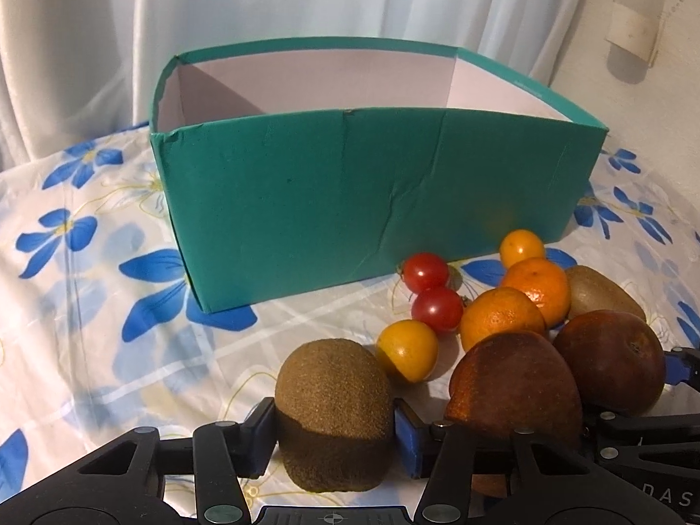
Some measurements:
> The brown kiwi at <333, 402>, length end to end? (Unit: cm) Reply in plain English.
Estimated 5.8 cm.
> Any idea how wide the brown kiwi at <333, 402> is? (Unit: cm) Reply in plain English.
Looks like 4.1 cm.
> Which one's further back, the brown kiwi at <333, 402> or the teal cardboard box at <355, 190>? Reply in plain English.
The teal cardboard box, it's more distant.
